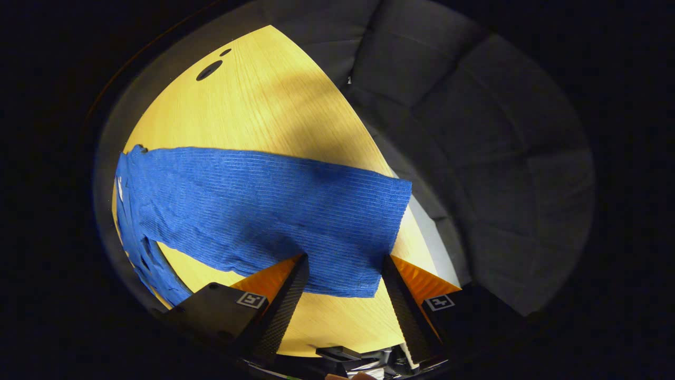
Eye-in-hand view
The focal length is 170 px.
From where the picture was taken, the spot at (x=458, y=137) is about 15.7 in away.
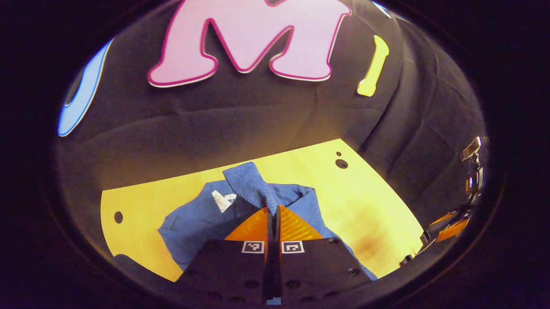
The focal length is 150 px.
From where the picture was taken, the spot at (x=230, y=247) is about 2.5 in away.
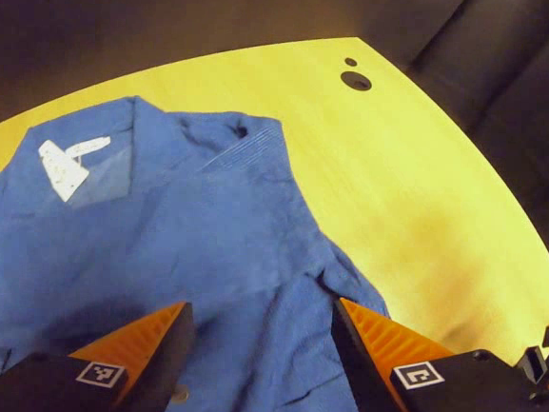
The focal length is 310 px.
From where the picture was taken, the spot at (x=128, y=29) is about 10.9 in away.
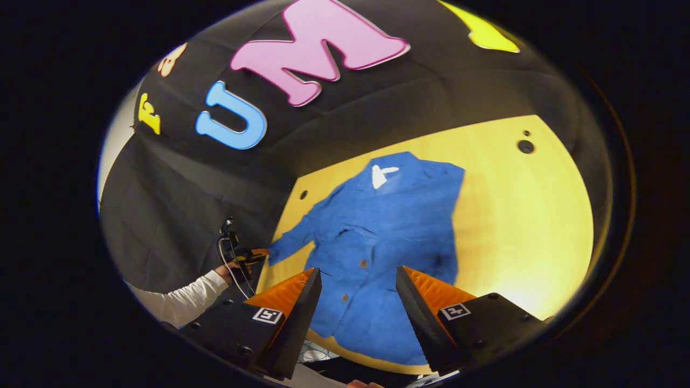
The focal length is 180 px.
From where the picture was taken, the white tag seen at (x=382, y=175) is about 20.0 in away.
